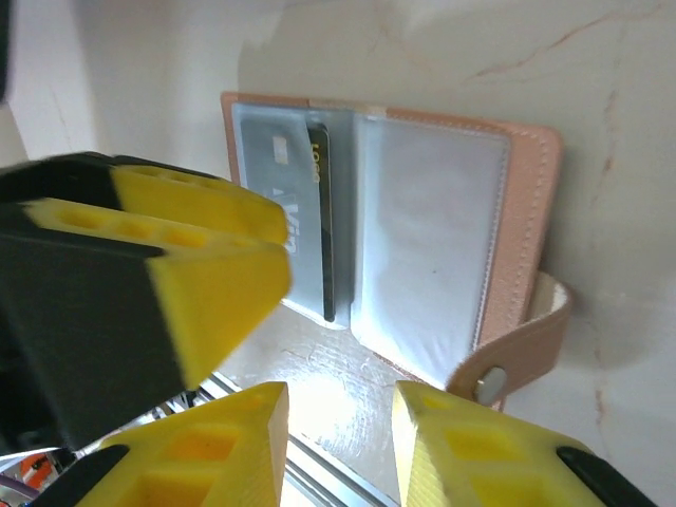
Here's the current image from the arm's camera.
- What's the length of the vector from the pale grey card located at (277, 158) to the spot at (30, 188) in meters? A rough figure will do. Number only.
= 0.09
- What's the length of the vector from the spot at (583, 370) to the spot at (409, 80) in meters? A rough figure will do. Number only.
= 0.11
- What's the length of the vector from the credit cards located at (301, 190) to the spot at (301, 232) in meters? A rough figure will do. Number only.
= 0.02
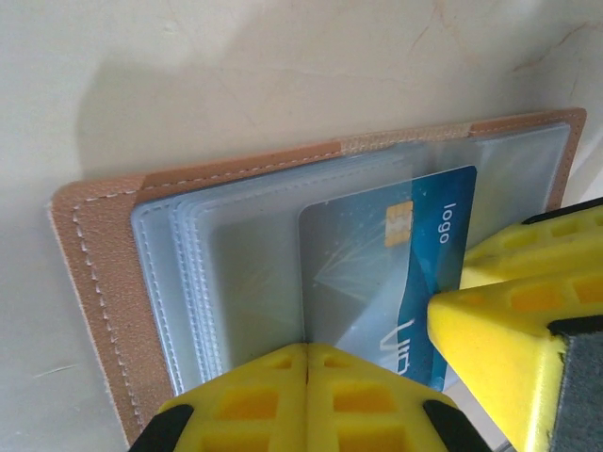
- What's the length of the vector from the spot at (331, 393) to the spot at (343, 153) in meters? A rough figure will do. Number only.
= 0.05
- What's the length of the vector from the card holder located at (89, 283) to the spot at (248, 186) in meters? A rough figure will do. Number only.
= 0.03
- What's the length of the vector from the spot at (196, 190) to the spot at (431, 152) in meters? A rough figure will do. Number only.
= 0.06
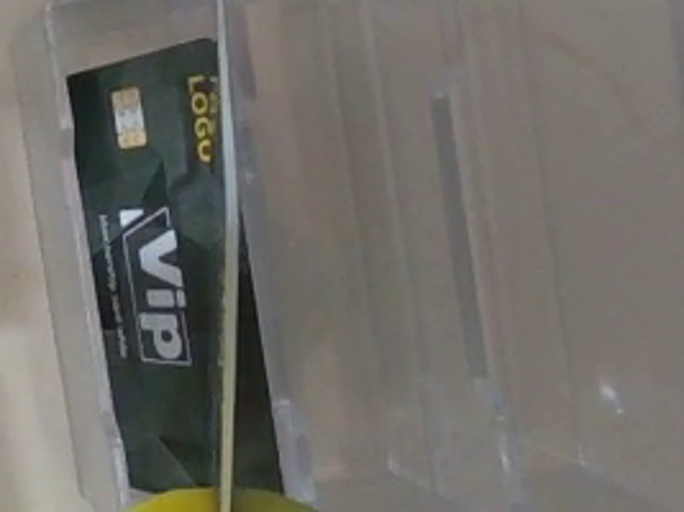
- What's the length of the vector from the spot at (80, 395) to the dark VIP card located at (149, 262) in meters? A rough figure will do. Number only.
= 0.05
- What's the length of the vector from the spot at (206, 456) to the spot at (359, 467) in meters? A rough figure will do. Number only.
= 0.04
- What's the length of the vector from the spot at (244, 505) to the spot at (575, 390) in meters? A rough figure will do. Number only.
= 0.15
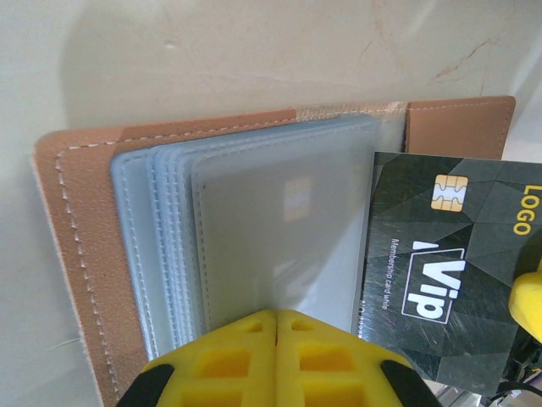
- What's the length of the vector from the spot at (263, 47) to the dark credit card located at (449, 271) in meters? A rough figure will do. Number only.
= 0.08
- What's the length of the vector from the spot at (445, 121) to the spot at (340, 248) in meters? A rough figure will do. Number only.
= 0.06
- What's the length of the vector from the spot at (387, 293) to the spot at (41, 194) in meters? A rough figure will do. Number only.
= 0.10
